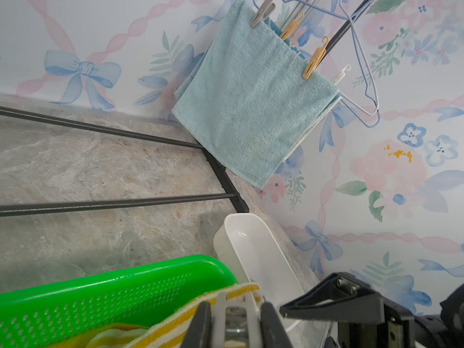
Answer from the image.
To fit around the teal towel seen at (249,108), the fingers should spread 29.7 cm.
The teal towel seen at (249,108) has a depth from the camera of 53.2 cm.
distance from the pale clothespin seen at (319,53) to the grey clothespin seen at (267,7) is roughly 14.4 cm
